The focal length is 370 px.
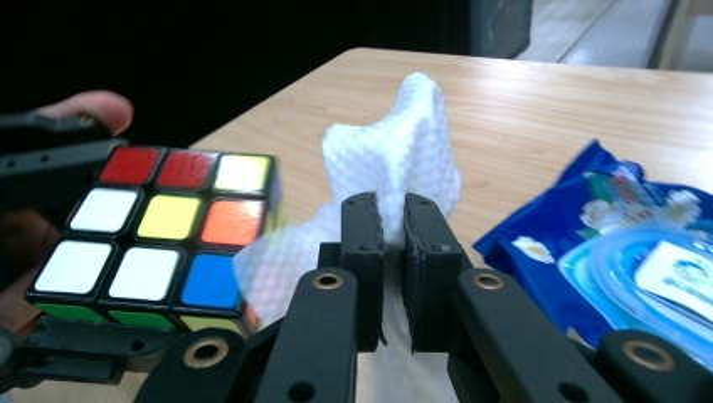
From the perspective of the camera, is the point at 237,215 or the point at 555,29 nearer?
the point at 237,215

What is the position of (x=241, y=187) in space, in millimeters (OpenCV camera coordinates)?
(-37, -5, 121)

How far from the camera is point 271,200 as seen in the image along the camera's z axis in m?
0.121

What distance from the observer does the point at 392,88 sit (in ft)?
1.629

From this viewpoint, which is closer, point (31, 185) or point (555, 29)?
point (31, 185)

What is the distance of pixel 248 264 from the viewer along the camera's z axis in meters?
0.094

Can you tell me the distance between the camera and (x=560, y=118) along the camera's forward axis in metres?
0.362

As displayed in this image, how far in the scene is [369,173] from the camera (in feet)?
0.345

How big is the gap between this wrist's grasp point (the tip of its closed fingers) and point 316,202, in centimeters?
24.1

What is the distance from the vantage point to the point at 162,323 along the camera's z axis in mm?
99

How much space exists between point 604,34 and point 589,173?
2.201 metres

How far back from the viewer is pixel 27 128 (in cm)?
13.8

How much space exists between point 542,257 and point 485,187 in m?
0.113

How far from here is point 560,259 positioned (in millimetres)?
212

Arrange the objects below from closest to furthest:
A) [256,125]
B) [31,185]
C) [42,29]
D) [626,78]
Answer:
1. [31,185]
2. [626,78]
3. [256,125]
4. [42,29]

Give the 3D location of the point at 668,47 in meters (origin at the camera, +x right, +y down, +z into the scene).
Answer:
(1.111, -0.549, 1.284)

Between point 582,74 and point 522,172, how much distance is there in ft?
0.636

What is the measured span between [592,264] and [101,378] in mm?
231

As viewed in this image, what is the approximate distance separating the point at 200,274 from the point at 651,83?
1.528 feet

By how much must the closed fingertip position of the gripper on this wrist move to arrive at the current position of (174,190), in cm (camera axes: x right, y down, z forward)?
(-6.6, -1.2, 0.2)

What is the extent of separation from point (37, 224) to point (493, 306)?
18.4cm

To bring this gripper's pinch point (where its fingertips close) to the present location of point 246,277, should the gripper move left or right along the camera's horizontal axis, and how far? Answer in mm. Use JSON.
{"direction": "left", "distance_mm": 37}

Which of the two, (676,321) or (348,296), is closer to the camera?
(348,296)

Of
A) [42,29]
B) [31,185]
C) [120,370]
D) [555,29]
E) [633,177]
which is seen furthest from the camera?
[555,29]

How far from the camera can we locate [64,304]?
9.3 cm

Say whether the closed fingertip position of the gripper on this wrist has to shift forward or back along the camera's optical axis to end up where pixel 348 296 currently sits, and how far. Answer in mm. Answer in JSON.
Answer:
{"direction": "back", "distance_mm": 49}

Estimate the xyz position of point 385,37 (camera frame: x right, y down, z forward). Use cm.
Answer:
(12.4, -65.2, 143.8)
